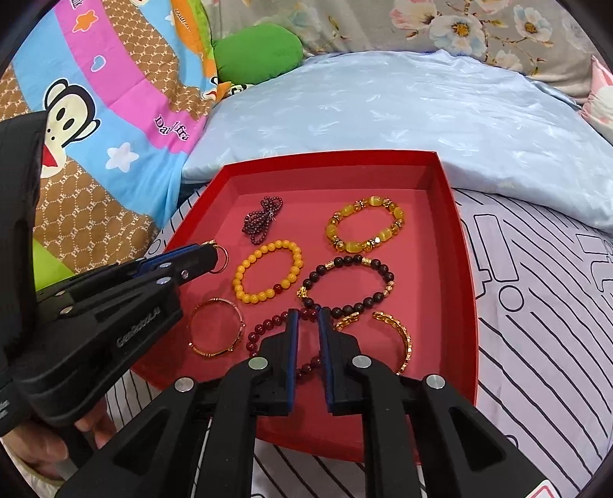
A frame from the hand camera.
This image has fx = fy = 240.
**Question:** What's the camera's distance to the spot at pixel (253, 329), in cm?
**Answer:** 17.9 centimetres

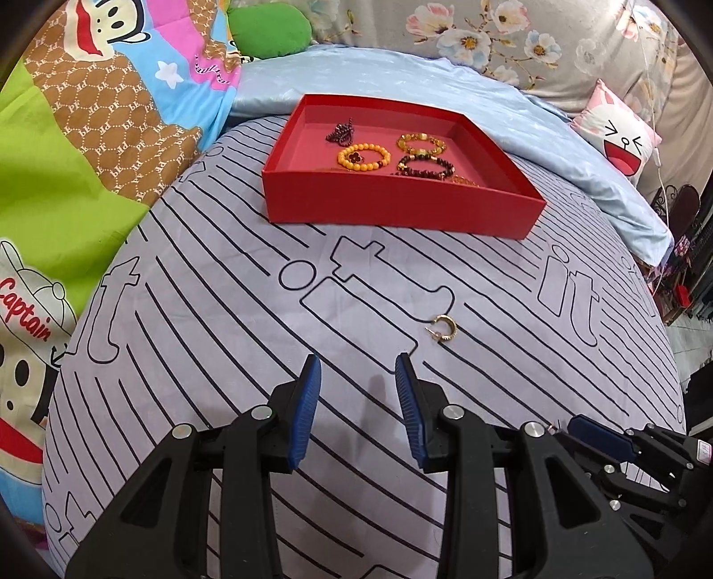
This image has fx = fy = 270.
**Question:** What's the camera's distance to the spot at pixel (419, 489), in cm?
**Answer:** 11.3 centimetres

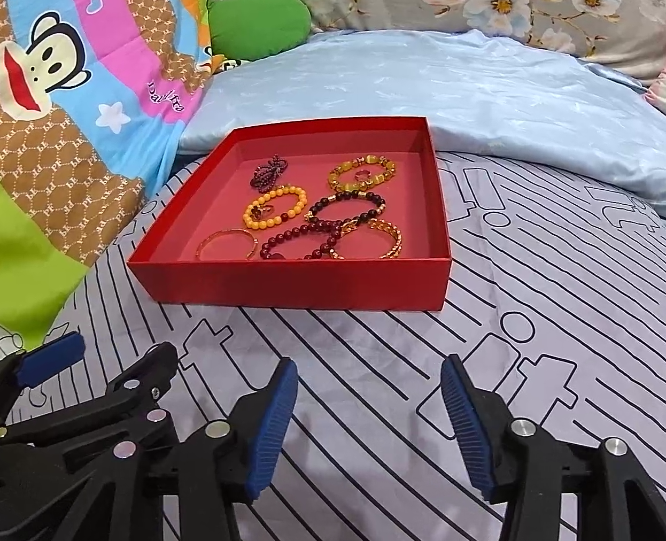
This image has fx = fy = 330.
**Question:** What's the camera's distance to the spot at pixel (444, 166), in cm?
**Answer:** 34.9 centimetres

